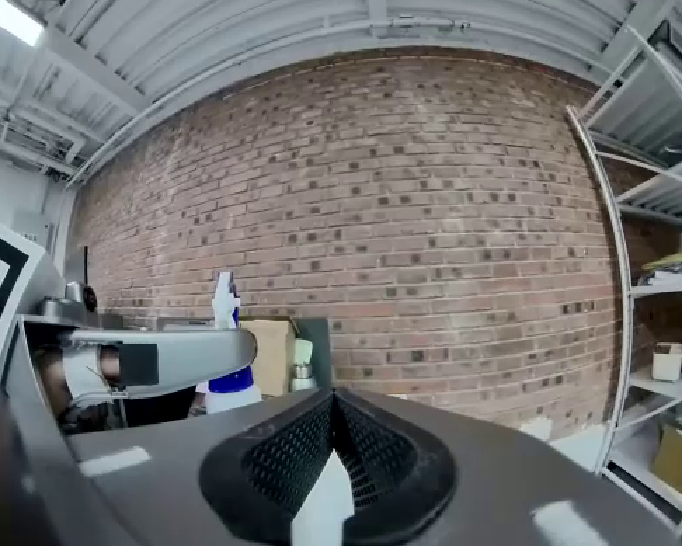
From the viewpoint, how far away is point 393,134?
0.798m

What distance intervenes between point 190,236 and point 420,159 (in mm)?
1108

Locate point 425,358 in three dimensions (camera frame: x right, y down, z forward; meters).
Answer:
(0.300, 0.301, 0.689)

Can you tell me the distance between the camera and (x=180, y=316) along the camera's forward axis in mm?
875

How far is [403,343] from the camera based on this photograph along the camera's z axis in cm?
70.8

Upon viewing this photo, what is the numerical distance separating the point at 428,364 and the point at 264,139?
1.201 meters

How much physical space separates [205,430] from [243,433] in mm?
14

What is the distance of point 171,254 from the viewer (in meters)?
0.921

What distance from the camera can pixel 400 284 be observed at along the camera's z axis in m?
0.733

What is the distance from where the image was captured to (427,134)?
2.548 feet

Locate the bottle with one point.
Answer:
(223,305)

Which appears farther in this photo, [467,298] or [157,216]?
[157,216]

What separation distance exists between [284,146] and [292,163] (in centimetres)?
11.4

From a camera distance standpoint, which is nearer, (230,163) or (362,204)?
(362,204)

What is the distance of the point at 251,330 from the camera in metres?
0.576

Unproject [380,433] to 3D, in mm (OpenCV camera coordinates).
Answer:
(15, 61, 69)

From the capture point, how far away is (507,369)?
62.9 centimetres

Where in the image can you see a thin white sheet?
[316,535]
